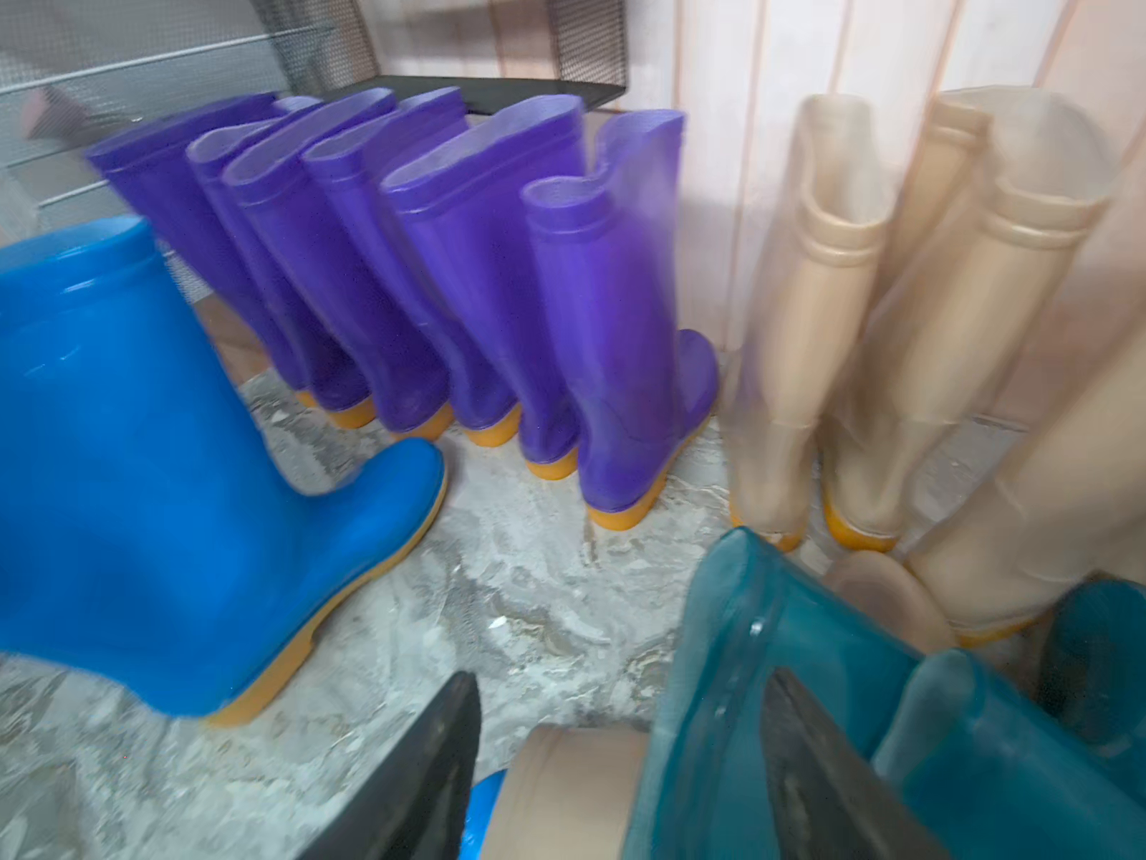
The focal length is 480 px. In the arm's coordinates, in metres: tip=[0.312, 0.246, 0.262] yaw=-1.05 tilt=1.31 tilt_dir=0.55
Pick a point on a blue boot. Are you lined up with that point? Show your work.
Blue boot: pixel (157, 568)
Where the gripper would land, going straight down: (652, 830)
Error right in the image ≈ -0.278 m
Error up in the image ≈ 0.111 m
Image right, in the arm's axes = (cos(yaw), sin(yaw)) = (cos(-1.05), sin(-1.05)) = (0.498, -0.867)
Image up, in the arm's axes = (-sin(yaw), cos(yaw)) = (0.867, 0.498)
Move = error right × image right + error up × image up = -0.278 × (0.498, -0.867) + 0.111 × (0.867, 0.498) = (-0.042, 0.296) m
New position = tip + move = (0.312, 0.246) + (-0.042, 0.296) = (0.270, 0.542) m
Distance to move = √((-0.042)² + 0.296²) = 0.299 m
Lined up (within 0.02 m)? 0.299 ≥ 0.02, so no
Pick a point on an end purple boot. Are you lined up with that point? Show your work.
End purple boot: pixel (639, 368)
Where the gripper would land, going straight down: (652, 830)
Error right in the image ≈ 0.000 m
Error up in the image ≈ 0.213 m
Image right, in the arm's axes = (cos(yaw), sin(yaw)) = (cos(-1.05), sin(-1.05)) = (0.498, -0.867)
Image up, in the arm's axes = (-sin(yaw), cos(yaw)) = (0.867, 0.498)
Move = error right × image right + error up × image up = 0.000 × (0.498, -0.867) + 0.213 × (0.867, 0.498) = (0.185, 0.106) m
New position = tip + move = (0.312, 0.246) + (0.185, 0.106) = (0.497, 0.352) m
Distance to move = √(0.185² + 0.106²) = 0.213 m
Lined up (within 0.02 m)? 0.213 ≥ 0.02, so no
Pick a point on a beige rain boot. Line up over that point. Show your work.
Beige rain boot: pixel (816, 276)
Where the gripper would land, going straight down: (652, 830)
Error right in the image ≈ 0.082 m
Error up in the image ≈ 0.161 m
Image right, in the arm's axes = (cos(yaw), sin(yaw)) = (cos(-1.05), sin(-1.05)) = (0.498, -0.867)
Image up, in the arm's axes = (-sin(yaw), cos(yaw)) = (0.867, 0.498)
Move = error right × image right + error up × image up = 0.082 × (0.498, -0.867) + 0.161 × (0.867, 0.498) = (0.180, 0.009) m
New position = tip + move = (0.312, 0.246) + (0.180, 0.009) = (0.492, 0.255) m
Distance to move = √(0.180² + 0.009²) = 0.180 m
Lined up to begin with (within 0.02 m)? 0.180 ≥ 0.02, so no
